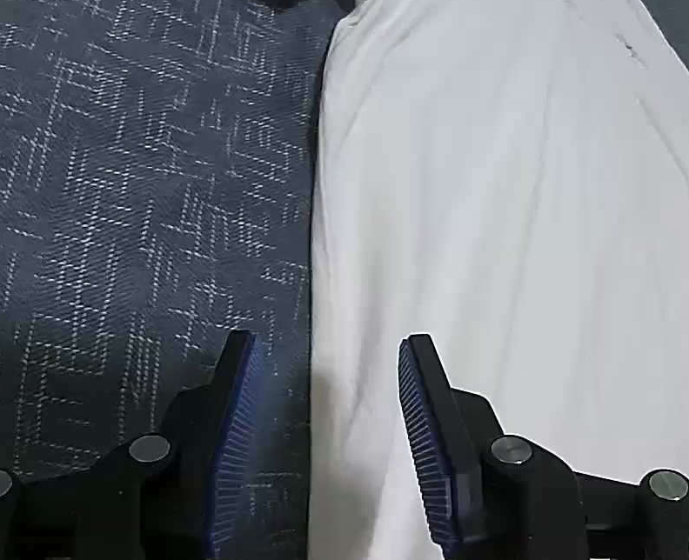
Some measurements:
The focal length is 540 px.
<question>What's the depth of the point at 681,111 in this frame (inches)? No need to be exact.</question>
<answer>About 18 in.</answer>
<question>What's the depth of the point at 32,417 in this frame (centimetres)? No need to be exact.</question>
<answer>About 12 cm.</answer>
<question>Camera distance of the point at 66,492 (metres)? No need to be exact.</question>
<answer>About 0.07 m.</answer>
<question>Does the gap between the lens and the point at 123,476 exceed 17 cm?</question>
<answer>No.</answer>
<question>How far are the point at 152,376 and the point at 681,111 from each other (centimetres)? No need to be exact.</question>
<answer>About 54 cm.</answer>
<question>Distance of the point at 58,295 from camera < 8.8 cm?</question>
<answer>No.</answer>
